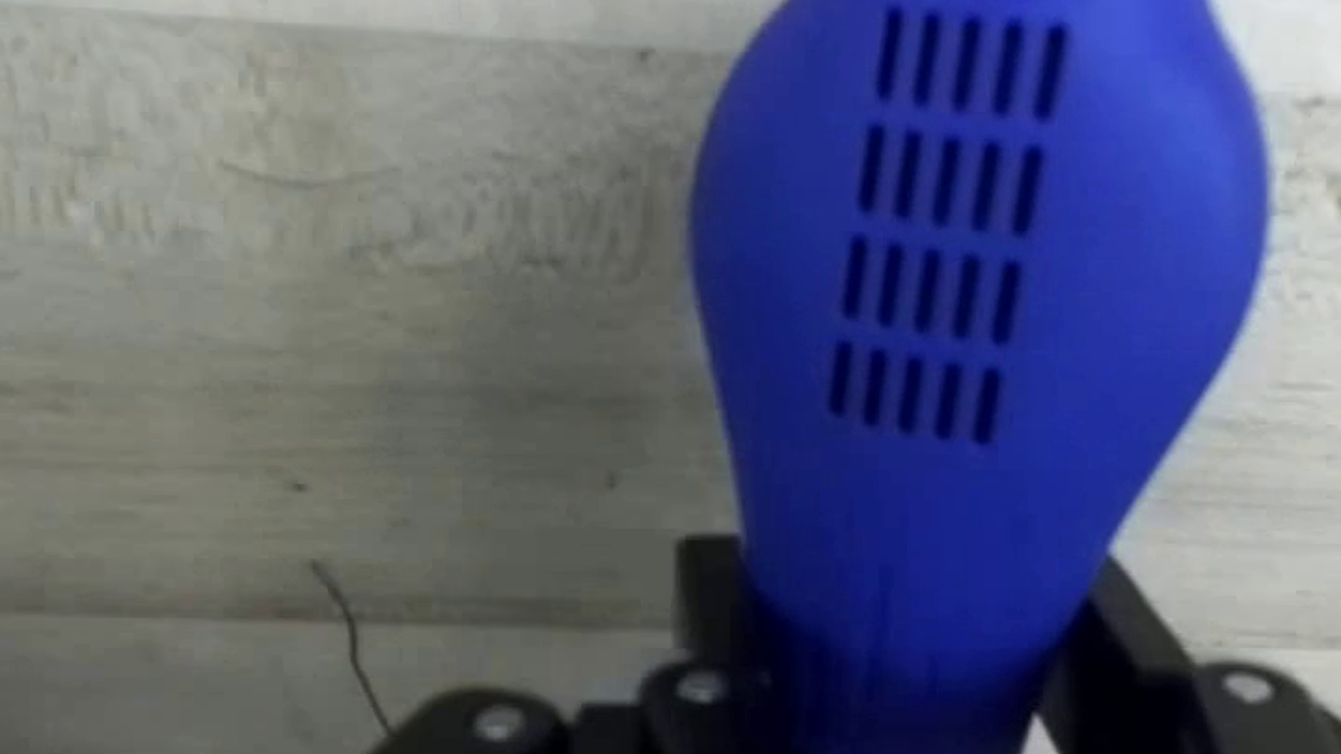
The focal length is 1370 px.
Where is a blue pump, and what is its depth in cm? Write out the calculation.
Location: (984, 188)
Edges: (692, 212), (1182, 426)
Apparent size = √((1182 − 692)² + (426 − 212)²) = 535 px
Physical size ≈ 5.2 cm
Distance = focal length × physical size / apparent size = 1370 × 5.2 / 535 = 13.3 cm
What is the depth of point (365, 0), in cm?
17.7
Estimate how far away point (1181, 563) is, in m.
0.227
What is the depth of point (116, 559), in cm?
21.2
